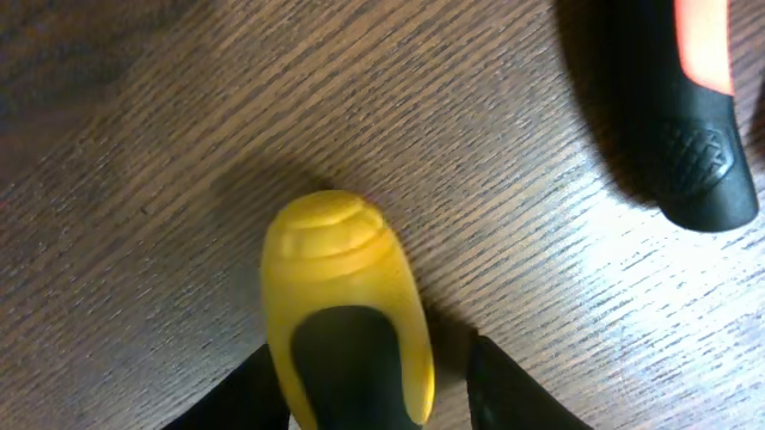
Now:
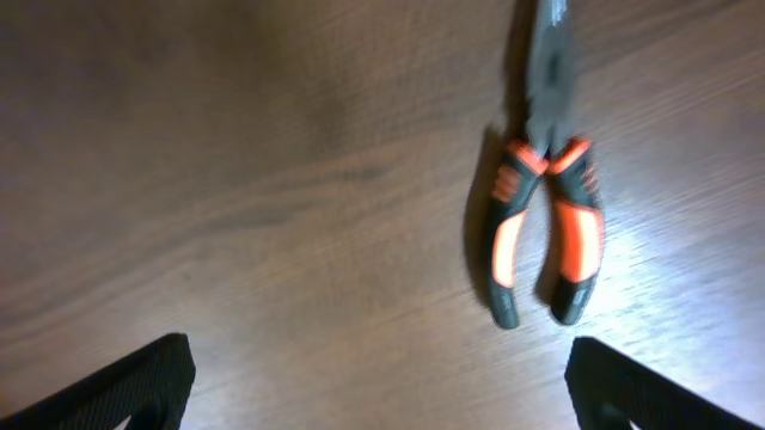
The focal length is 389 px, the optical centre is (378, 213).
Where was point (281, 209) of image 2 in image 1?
[118, 43]
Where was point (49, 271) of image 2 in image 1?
out of view
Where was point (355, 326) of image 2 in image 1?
hidden
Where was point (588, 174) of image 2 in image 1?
out of view
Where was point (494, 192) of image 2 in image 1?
out of view
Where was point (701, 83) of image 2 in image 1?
out of view
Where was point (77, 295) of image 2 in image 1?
out of view
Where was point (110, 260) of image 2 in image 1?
out of view
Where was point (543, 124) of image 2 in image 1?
out of view
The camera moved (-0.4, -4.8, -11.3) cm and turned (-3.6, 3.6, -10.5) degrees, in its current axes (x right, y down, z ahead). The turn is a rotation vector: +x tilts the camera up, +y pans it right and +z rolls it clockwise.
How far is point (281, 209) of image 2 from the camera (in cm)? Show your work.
In image 1: (118, 43)
Lens distortion: small
With the camera's turn undone = (118, 43) rotated by (3.6, -3.6, 10.5) degrees = (112, -46)
Disparity in y = -46 - 209 = -255 px
Pixels from centre = -46 - 213 = -259 px
Depth = (focal length · move down - pixels from centre · move ahead) / disparity = (389 · (-4.8) - (-259) · (-11.3)) / (-255) = (-1867.2 - 2926.7) / (-255) = -4793.9 / (-255) = 18.8 cm
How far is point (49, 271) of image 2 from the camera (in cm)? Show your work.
In image 1: out of view, so can't triangulate
Estimated depth ≈ 19.8 cm
